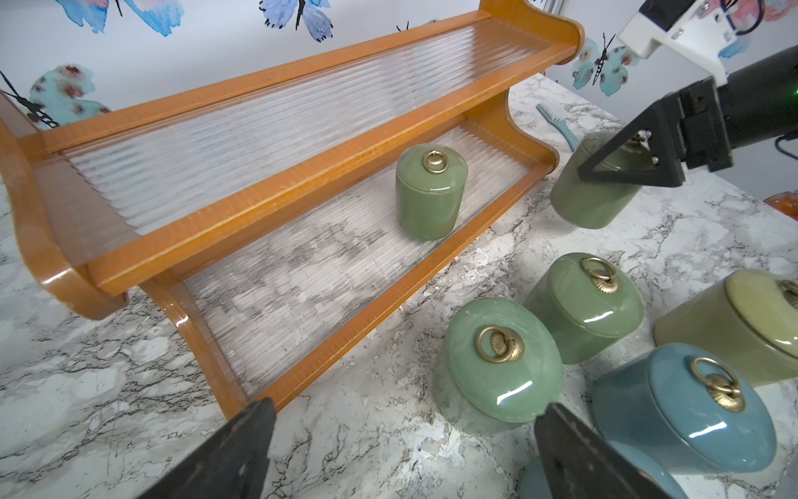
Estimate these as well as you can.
### Exercise: find the lateral displacement from the fingertips to the sage green canister @ 591,203. Round it. Reply in plain English.
In the left-right direction, the sage green canister @ 591,203 is displaced from the claw by 19cm right.

### The sage green canister @ 591,203 — depth? Round it. Reply in plain English.
The range from the camera to the sage green canister @ 591,203 is 29cm.

